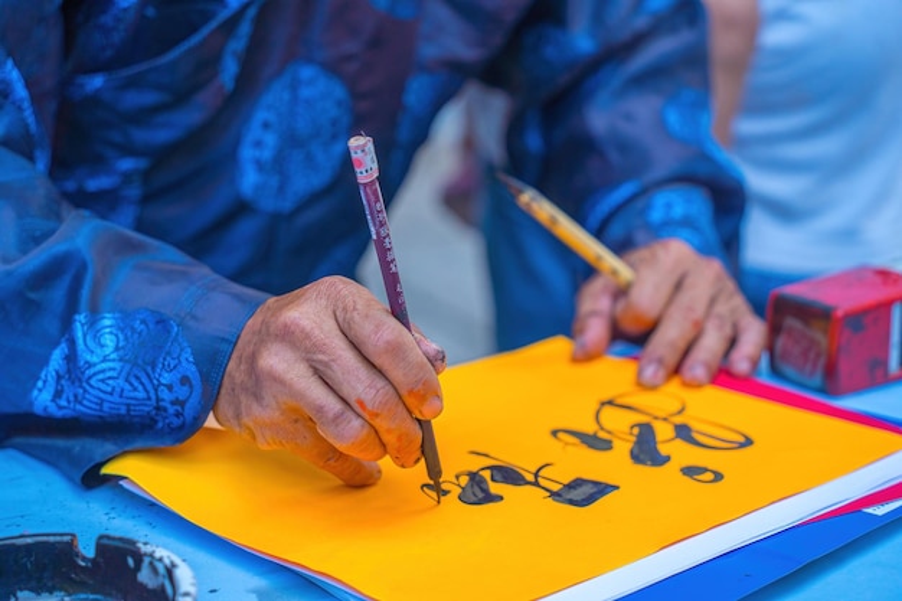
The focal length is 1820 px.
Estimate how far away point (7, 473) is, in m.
0.968
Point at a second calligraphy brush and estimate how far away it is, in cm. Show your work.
Pixel: (391, 271)
Endpoints: (359, 136), (440, 502)
Size in pixels = √((440 − 359)² + (502 − 136)²) = 375 px
Physical size ≈ 17.7 cm
Depth = focal length × physical size / size in pixels = 1820 × 17.7 / 375 = 85.9 cm
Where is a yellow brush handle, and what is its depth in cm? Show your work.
Pixel: (577, 238)
Endpoints: (516, 193), (631, 281)
Size in pixels = √((631 − 516)² + (281 − 193)²) = 145 px
Physical size ≈ 9.3 cm
Depth = focal length × physical size / size in pixels = 1820 × 9.3 / 145 = 116.7 cm
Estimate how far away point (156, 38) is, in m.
1.093
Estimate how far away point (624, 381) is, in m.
1.077
